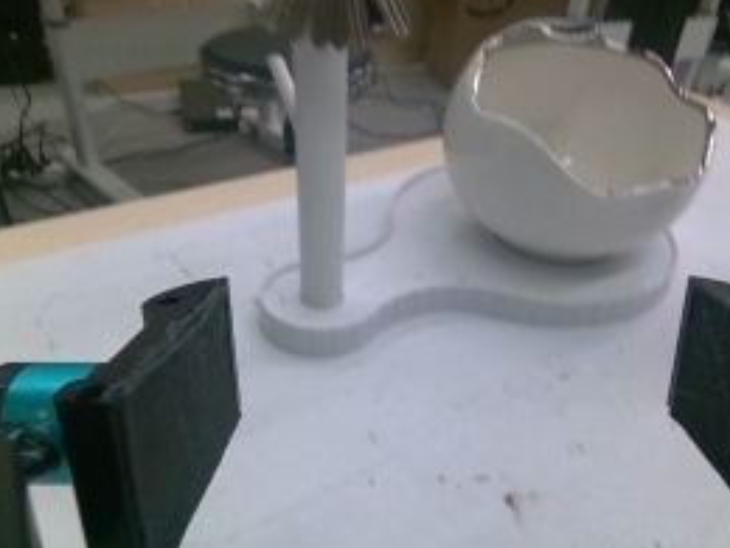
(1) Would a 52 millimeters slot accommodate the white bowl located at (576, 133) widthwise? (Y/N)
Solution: N
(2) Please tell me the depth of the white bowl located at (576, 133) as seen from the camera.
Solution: approx. 14.6 inches
